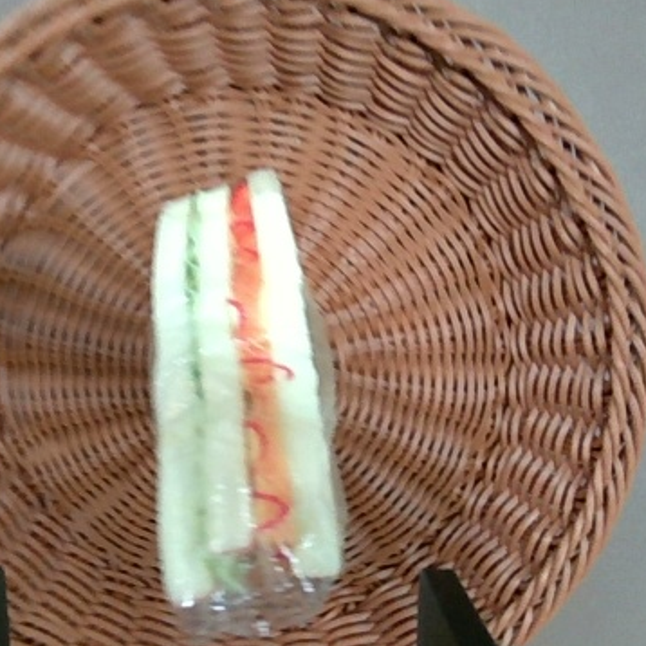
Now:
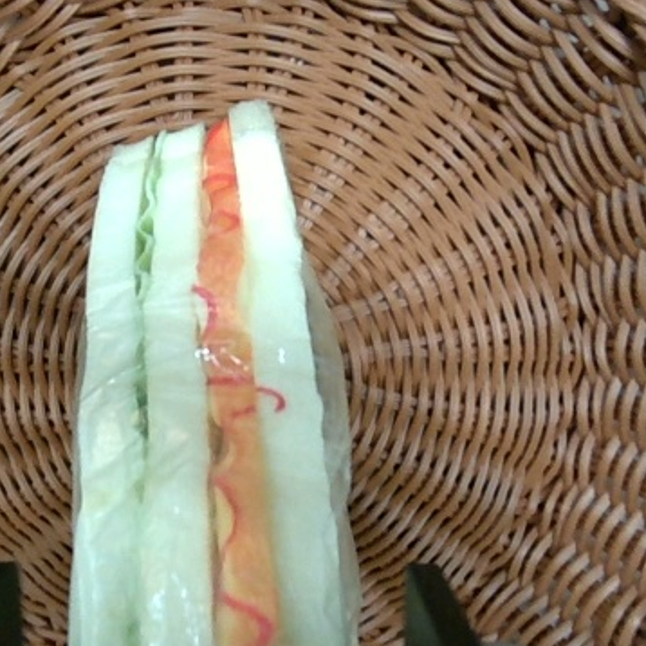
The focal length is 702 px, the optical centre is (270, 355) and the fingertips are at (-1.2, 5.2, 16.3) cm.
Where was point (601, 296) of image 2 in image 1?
[521, 304]
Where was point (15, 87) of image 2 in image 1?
[89, 158]
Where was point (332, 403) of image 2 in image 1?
[324, 373]
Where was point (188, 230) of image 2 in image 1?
[222, 261]
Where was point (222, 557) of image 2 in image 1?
[255, 468]
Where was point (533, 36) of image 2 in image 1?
[459, 123]
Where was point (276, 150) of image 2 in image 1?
[282, 205]
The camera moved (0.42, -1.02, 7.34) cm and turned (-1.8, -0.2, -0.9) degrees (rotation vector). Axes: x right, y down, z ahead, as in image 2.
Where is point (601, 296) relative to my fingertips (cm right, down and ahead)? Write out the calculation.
Match in image 1: (521, 304)
Lens distortion: small
Without the rotation = (521, 304) rotated by (1.8, 0.2, 0.9) degrees = (525, 286)
Disparity in x = 525 - 601 = -76 px
Pixels from centre = 525 - 270 = 255 px
Depth = (focal length * move right - pixels from centre * move ahead) / disparity = (702 * 0.42 - 255 * 7.34) / (-76) = (294.84 - 1871.7) / (-76) = -1576.86 / (-76) = 20.7 cm
Right of the camera = (x - centre x) * depth / focal length = (601 - 270) * 20.7 / 702 = 9.8 cm
Down from the camera = (y - centre y) * depth / focal length = (296 - 355) * 20.7 / 702 = -1.7 cm
From the fingertips = (right, down, depth) - fingertips = (9.8, -1.7, 20.7) - (-1.2, 5.2, 16.3) = (11.0, -6.9, 4.4) cm
Between the fingers? no
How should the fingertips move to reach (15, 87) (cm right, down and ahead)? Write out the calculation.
Match in image 1: (89, 158)
Lens distortion: small
Without the rotation = (89, 158) rotated by (1.8, 0.2, 0.9) degrees = (93, 131)
Disparity in x = 93 - 15 = 78 px
Pixels from centre = 93 - 270 = -177 px
Depth = (focal length * move right - pixels from centre * move ahead) / disparity = (702 * 0.42 - (-177) * 7.34) / 78 = (294.84 - (-1299.18)) / 78 = 1594.02 / 78 = 20.4 cm
Right of the camera = (x - centre x) * depth / focal length = (15 - 270) * 20.4 / 702 = -7.4 cm
Down from the camera = (y - centre y) * depth / focal length = (87 - 355) * 20.4 / 702 = -7.8 cm
From the fingertips = (right, down, depth) - fingertips = (-7.4, -7.8, 20.4) - (-1.2, 5.2, 16.3) = (-6.2, -13.0, 4.1) cm
Between the fingers? no
